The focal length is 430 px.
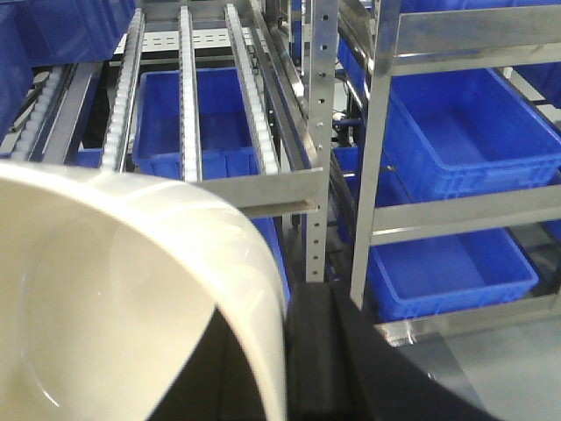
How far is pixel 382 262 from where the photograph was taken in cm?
131.4

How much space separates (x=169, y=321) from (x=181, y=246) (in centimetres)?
8.3

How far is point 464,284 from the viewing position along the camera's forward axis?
1329 millimetres

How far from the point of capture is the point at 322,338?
0.293 feet

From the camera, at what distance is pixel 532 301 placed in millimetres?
1347

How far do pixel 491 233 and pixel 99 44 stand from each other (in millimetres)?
1189

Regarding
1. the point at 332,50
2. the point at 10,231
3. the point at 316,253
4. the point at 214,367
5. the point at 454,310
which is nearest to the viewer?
the point at 214,367

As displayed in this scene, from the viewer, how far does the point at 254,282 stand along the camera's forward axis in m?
0.09

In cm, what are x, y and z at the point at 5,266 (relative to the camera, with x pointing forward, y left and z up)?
(13.8, 8.8, -2.2)

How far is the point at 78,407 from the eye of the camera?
14.7 cm

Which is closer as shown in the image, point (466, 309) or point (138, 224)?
point (138, 224)

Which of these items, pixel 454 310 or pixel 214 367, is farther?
pixel 454 310

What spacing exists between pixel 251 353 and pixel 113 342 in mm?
99

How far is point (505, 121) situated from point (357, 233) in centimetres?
58.5

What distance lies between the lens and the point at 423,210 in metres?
1.01

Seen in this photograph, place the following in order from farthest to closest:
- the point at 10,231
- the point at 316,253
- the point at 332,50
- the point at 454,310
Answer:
1. the point at 454,310
2. the point at 316,253
3. the point at 332,50
4. the point at 10,231

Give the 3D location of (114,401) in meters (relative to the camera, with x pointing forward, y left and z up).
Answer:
(0.147, 0.057, -0.069)

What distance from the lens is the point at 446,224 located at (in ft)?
3.38

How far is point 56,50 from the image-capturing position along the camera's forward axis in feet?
2.81

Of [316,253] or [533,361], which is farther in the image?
[533,361]

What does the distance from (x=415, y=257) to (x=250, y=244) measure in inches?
53.65

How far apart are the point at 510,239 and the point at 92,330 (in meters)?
1.37

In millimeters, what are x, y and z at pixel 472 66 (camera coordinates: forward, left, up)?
(810, -351, 244)
